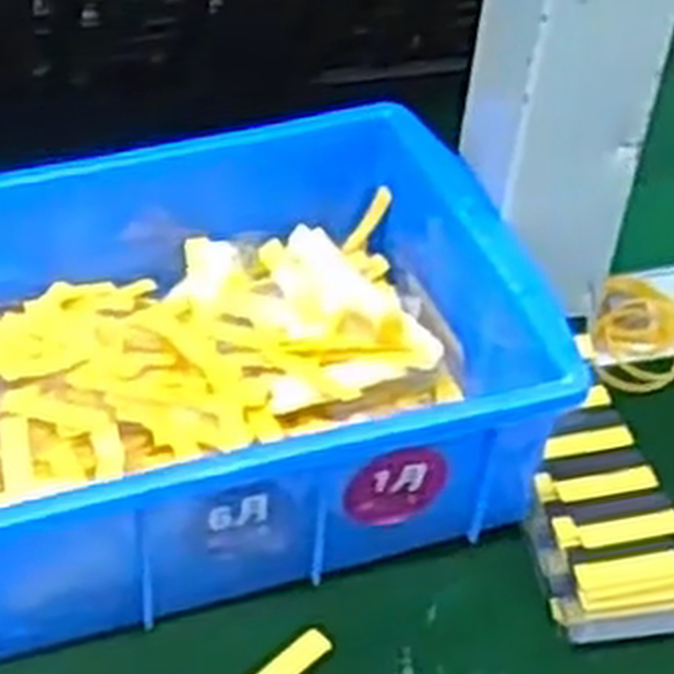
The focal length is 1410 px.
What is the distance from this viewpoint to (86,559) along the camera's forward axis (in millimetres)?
352

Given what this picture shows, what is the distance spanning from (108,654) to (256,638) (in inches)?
1.55

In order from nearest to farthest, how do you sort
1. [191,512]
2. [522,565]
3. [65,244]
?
1. [191,512]
2. [522,565]
3. [65,244]

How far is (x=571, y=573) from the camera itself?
0.397 meters

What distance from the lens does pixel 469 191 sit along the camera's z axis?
0.424 meters

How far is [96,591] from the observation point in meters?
0.360

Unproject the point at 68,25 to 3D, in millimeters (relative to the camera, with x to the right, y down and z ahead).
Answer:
(-95, -110, 487)

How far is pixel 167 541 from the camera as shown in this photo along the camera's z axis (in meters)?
0.359

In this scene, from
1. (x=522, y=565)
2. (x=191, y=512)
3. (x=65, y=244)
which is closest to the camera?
(x=191, y=512)

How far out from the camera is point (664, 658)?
38.9cm

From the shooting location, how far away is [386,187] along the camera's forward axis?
0.465 meters

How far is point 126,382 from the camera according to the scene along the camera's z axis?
40.5 centimetres

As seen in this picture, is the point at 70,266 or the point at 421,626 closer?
the point at 421,626

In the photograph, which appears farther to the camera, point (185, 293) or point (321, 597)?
point (185, 293)

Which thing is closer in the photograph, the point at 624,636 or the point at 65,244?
the point at 624,636

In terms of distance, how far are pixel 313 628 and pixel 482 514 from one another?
0.187 ft

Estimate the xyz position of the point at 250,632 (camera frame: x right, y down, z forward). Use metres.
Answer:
(-0.023, 0.079, 0.382)

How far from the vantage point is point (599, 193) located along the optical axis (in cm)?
41.9

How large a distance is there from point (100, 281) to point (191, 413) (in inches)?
2.81

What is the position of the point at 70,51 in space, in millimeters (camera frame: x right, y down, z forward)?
(-100, -106, 515)

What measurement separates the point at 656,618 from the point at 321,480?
10.1cm

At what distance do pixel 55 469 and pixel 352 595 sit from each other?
88 mm

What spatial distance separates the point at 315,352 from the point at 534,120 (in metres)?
0.095
